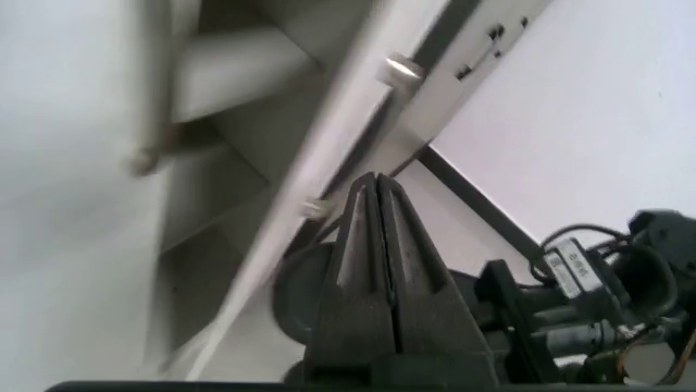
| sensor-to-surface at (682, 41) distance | 719 millimeters |
